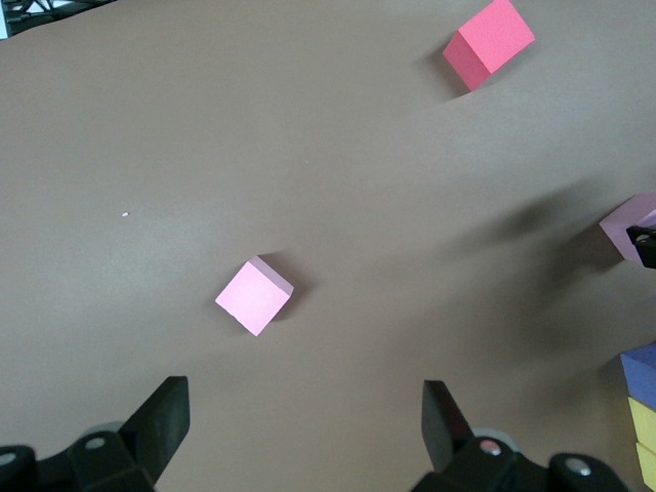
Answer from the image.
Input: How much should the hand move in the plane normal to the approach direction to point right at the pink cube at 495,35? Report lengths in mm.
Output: 185 mm right, 268 mm up
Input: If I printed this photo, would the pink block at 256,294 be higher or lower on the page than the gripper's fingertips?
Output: higher
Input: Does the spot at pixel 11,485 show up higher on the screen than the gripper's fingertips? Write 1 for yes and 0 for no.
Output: 0
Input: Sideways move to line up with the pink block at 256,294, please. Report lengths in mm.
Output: 73 mm left
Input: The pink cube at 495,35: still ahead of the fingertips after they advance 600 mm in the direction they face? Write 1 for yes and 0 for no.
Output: 0
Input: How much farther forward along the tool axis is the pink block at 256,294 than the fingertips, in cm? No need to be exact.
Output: 28 cm
